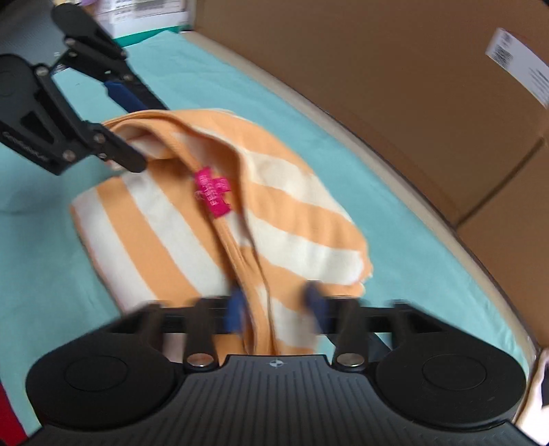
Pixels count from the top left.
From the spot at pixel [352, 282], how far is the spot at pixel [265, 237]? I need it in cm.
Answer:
6.1 cm
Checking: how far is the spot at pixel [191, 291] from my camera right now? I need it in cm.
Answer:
14.3 cm
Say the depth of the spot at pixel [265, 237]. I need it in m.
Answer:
0.143 m
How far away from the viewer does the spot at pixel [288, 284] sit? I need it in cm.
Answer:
13.8 cm
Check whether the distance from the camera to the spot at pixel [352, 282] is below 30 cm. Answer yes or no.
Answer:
Yes
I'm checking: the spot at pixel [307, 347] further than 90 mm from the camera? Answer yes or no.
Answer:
Yes
